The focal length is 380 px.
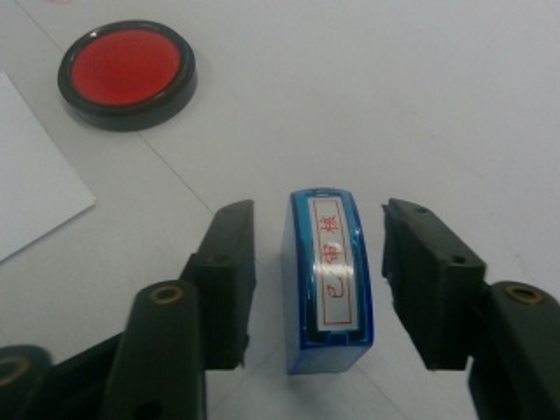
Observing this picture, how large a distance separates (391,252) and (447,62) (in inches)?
6.80

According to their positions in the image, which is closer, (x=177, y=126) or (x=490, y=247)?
(x=490, y=247)

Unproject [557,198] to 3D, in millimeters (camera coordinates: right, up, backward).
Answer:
(133, 6, -179)

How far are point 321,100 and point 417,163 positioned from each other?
61 mm

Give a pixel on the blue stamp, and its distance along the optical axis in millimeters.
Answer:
(328, 280), 99 millimeters

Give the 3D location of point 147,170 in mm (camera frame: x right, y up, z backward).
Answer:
(-63, 19, -182)

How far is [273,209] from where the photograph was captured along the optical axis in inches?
6.85

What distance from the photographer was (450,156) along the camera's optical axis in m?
0.189

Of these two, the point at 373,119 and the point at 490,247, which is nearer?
the point at 490,247

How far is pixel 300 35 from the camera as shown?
22.9 cm

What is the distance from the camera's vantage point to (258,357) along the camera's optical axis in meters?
0.145

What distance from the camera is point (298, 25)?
0.234 m

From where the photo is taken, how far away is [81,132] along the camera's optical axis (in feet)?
0.631

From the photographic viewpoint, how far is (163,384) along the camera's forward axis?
50mm

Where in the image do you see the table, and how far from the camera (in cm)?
[483,112], 20.3 cm

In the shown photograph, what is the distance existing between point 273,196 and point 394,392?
0.309ft

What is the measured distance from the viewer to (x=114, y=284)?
0.157m

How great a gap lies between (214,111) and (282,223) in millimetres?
74

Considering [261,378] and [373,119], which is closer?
[261,378]
